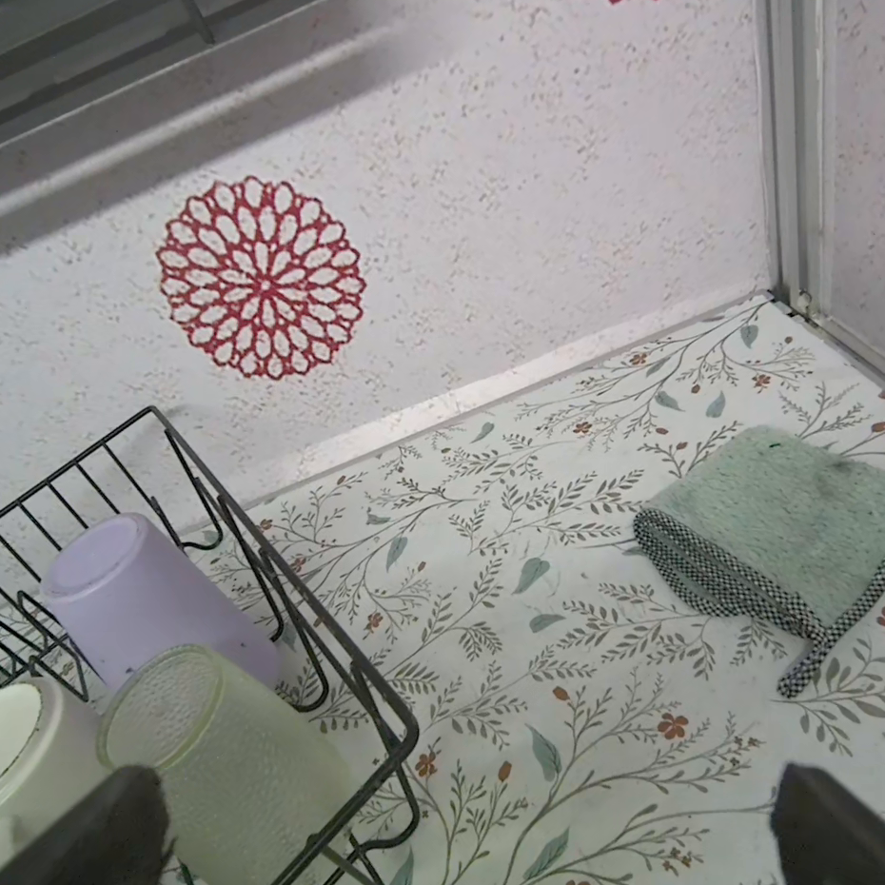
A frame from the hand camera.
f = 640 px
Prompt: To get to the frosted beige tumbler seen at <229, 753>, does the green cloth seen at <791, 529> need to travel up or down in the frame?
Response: down

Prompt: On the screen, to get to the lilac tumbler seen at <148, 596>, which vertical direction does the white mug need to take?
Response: up

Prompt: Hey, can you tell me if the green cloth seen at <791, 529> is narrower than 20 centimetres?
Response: yes

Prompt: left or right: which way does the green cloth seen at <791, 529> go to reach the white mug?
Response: left

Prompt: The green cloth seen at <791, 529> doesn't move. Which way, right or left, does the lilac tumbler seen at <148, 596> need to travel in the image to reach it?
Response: right

